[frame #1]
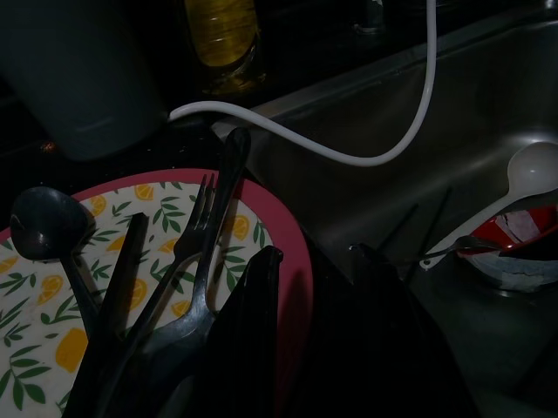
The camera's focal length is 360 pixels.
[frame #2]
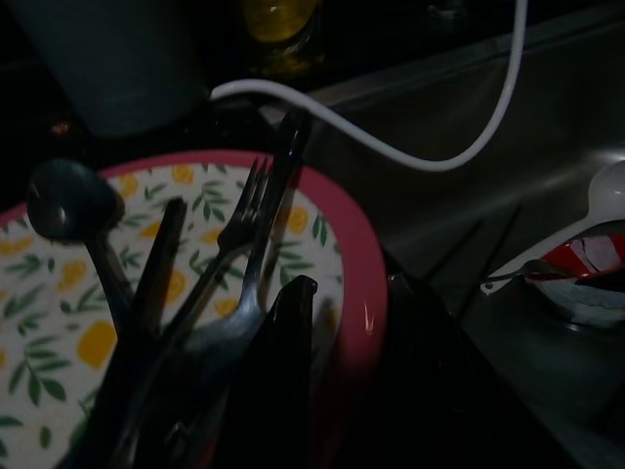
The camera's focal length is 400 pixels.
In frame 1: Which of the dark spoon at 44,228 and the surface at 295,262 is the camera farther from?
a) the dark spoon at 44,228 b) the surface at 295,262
a) the dark spoon at 44,228
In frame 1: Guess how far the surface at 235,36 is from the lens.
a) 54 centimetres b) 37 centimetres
b) 37 centimetres
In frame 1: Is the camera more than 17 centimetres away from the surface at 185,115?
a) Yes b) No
a) Yes
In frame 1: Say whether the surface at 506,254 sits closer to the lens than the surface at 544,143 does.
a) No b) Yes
b) Yes
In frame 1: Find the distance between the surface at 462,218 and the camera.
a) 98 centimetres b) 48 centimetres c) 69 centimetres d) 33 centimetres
b) 48 centimetres
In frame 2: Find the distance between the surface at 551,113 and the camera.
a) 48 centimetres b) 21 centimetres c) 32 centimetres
a) 48 centimetres
